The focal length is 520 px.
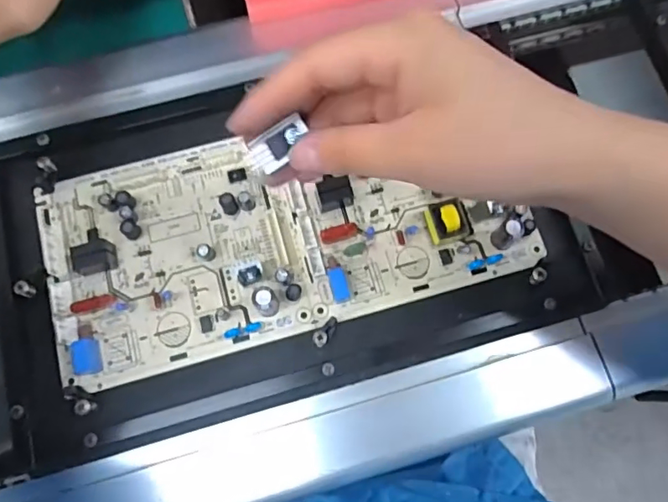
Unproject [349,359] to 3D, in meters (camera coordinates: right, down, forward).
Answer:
(0.009, 0.063, 0.299)

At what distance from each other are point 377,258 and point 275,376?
0.09 metres

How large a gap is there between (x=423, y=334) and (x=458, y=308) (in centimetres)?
2.6

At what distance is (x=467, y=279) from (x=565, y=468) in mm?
865

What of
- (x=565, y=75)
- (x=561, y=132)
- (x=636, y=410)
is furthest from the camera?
(x=636, y=410)

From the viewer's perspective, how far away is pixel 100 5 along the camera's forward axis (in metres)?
0.34

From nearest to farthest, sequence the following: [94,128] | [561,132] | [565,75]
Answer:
[561,132] → [94,128] → [565,75]

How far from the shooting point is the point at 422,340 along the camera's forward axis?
297 millimetres

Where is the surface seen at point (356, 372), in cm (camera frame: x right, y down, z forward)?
(1.3, 7.0, 29.7)

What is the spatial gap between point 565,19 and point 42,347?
1.314 feet

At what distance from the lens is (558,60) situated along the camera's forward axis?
18.35 inches

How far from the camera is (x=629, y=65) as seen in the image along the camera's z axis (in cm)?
44.1

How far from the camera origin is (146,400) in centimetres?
28.5

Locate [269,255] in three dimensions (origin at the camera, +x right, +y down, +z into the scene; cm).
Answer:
(-3.9, 0.3, 30.9)

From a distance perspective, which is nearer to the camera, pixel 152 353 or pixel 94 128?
pixel 152 353

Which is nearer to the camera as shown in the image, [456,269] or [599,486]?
[456,269]

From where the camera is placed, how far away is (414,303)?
0.30 m

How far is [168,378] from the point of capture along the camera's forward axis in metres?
0.29

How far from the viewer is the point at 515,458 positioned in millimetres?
474

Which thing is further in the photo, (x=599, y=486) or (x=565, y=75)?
(x=599, y=486)

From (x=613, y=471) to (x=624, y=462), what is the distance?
0.03 m

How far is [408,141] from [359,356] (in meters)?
0.15

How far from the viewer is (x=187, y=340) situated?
295mm
